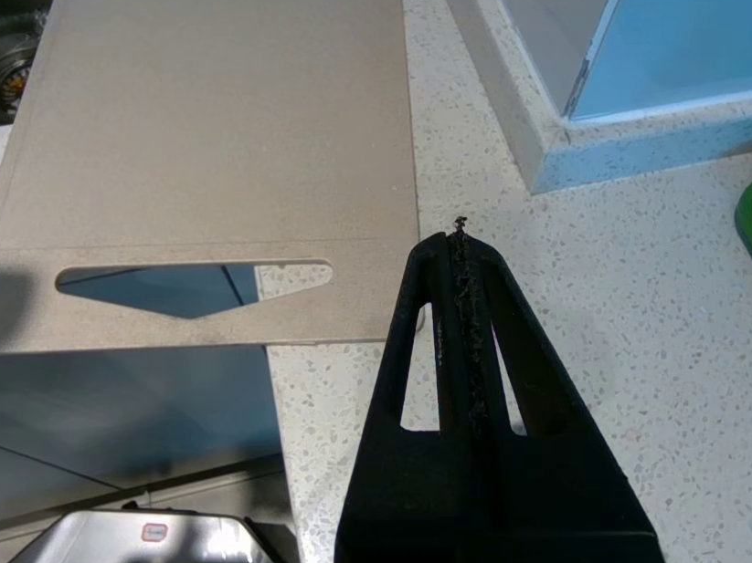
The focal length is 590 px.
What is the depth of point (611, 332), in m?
0.322
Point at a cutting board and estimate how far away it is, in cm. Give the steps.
Location: (203, 125)
Edge pixels: (6, 150), (412, 136)
Size in the image = √((412 − 6)² + (150 − 136)²) = 406 px
Real size ≈ 25.1 cm
Depth = focal length × real size / size in the image = 590 × 25.1 / 406 = 36.5 cm
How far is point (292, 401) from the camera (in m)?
0.299
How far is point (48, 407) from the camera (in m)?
0.575
